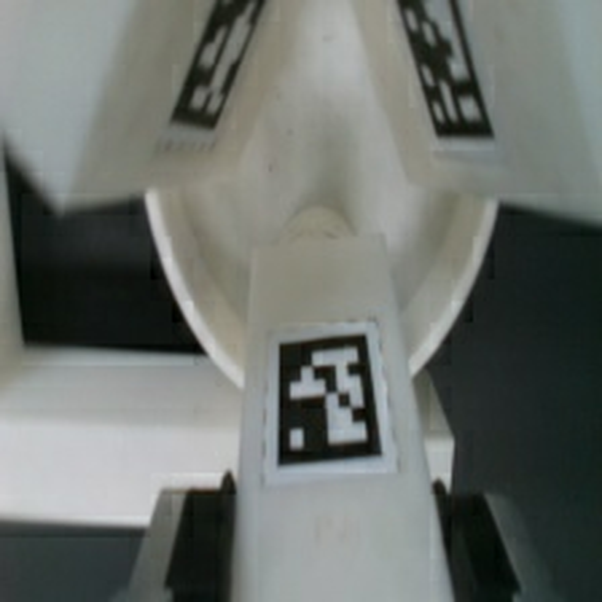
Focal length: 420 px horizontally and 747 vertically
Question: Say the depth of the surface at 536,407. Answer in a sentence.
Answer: It's 16.7 centimetres away.

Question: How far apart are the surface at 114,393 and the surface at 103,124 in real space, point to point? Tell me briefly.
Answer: Looks like 9.8 centimetres.

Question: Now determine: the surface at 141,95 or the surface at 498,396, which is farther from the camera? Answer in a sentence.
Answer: I think the surface at 498,396.

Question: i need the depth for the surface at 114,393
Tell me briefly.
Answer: Depth: 14.6 centimetres.

